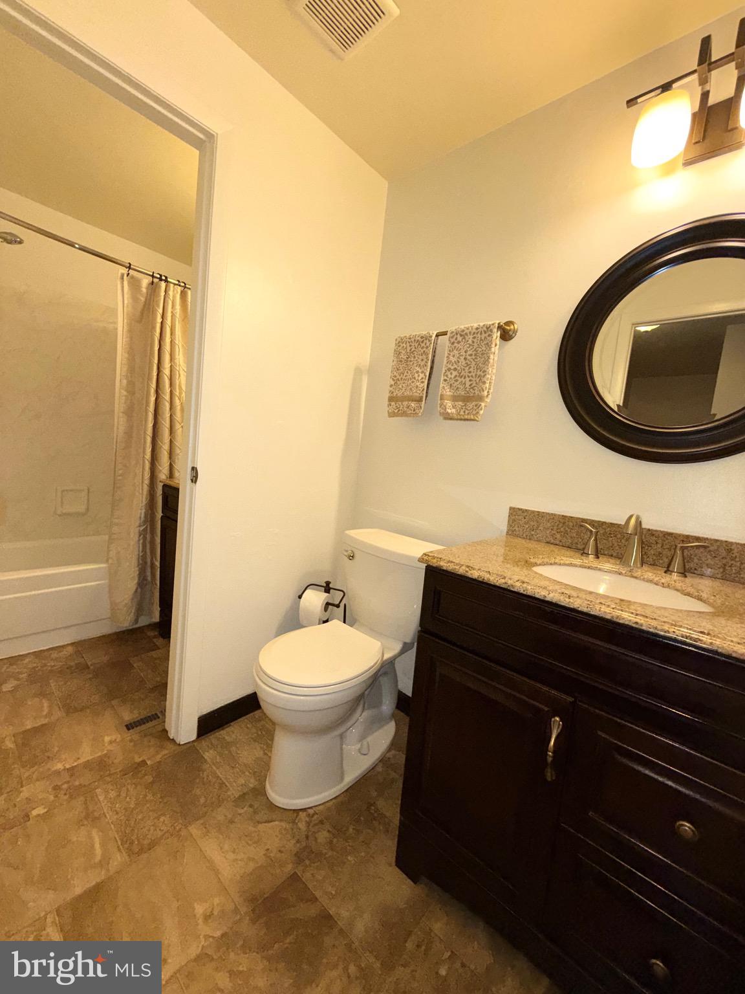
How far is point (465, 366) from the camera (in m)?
1.424
